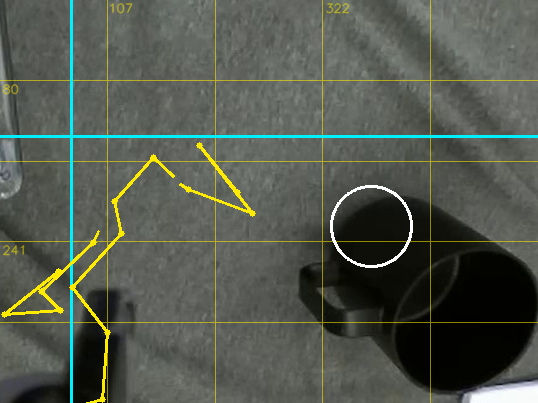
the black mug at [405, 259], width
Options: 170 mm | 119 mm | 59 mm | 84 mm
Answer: 84 mm
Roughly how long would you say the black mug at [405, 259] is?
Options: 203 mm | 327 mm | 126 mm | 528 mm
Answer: 126 mm
